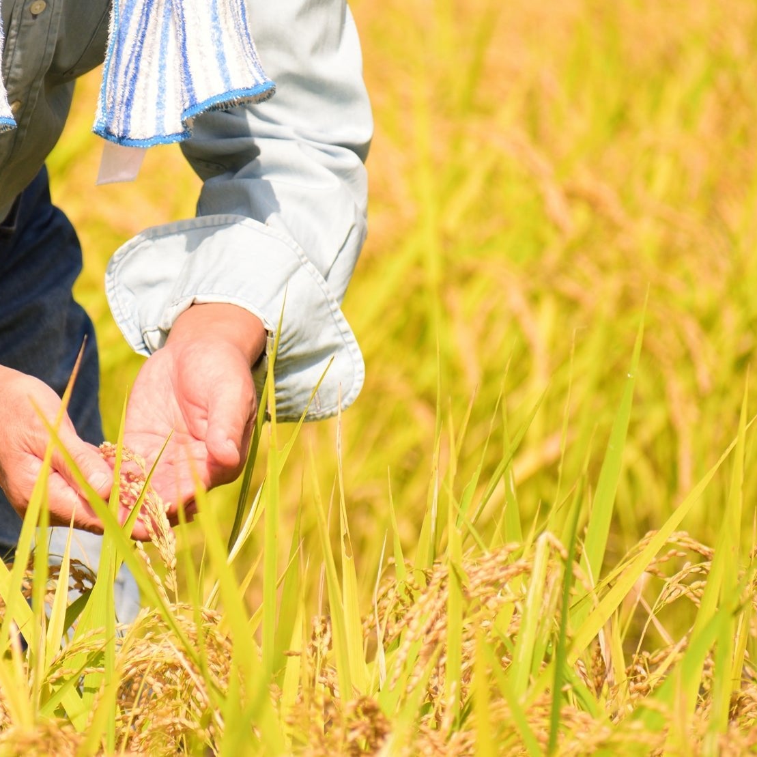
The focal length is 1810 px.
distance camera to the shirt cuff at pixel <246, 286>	103.1 cm
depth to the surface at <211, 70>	101.6 cm
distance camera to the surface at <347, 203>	111.0 cm
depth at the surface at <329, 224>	109.7 cm
